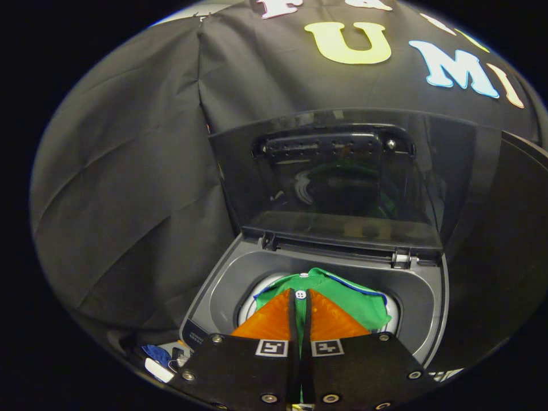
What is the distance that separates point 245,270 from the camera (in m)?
0.305

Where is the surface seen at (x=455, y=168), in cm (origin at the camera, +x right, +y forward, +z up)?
(20.5, 13.4, 5.4)

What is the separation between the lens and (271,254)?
30.5cm

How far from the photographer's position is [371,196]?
0.738ft

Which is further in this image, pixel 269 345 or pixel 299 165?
pixel 299 165

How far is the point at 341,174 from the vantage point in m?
0.223

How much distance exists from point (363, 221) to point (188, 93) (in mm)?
755

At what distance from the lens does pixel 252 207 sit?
0.347 meters

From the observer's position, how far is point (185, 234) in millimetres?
675

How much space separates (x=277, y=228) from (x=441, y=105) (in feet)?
2.431

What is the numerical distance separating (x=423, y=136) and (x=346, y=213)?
6.62 inches

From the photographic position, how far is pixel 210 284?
0.890 feet

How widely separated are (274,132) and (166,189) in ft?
1.778

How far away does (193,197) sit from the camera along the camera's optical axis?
66.9 centimetres

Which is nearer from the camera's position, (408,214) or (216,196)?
(408,214)

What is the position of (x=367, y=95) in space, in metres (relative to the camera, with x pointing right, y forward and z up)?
(0.298, 0.474, 0.446)

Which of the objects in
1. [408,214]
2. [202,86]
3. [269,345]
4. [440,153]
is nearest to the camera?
[269,345]

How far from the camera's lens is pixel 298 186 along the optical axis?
10.57 inches

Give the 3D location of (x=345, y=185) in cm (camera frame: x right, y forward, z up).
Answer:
(9.2, 23.1, 3.1)

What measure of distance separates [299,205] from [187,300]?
0.795 metres

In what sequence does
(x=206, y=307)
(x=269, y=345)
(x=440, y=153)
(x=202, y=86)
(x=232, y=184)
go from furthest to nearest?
(x=202, y=86), (x=232, y=184), (x=206, y=307), (x=440, y=153), (x=269, y=345)

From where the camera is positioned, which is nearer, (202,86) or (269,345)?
(269,345)

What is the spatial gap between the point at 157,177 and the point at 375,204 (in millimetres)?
660
